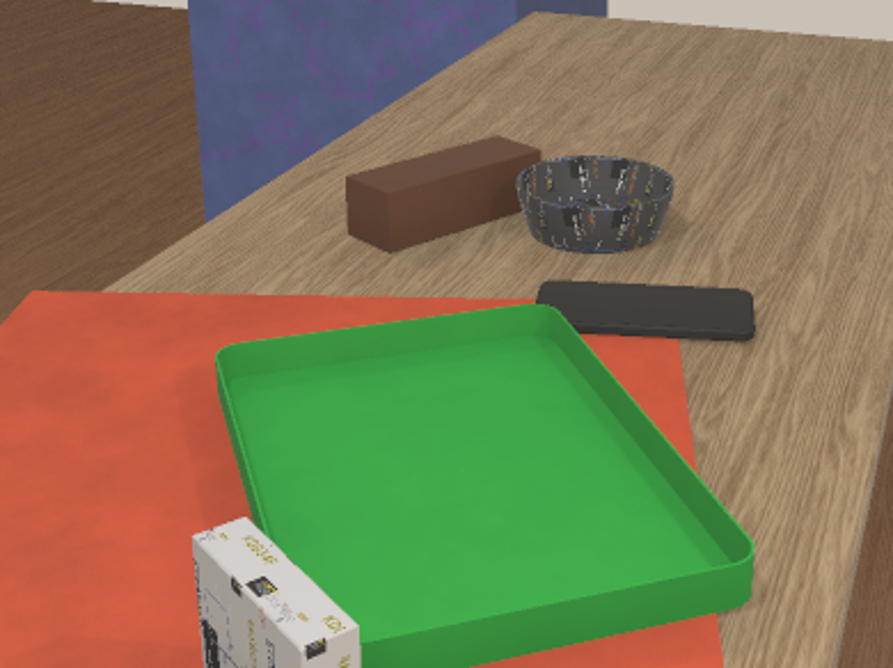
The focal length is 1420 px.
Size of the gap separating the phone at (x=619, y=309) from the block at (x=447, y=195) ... 13 centimetres
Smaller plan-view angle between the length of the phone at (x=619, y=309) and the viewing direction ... 80 deg
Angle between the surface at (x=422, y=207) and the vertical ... 0 deg
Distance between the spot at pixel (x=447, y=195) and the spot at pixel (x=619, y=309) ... 20 centimetres
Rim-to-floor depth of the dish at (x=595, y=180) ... 3 centimetres
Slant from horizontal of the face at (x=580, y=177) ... 76 deg
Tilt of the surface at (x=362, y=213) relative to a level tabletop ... 90 deg
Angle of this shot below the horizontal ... 25 deg
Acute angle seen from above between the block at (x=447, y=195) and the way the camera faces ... 51 deg
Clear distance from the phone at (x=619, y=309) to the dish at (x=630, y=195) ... 7 centimetres
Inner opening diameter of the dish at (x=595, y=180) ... 12 centimetres
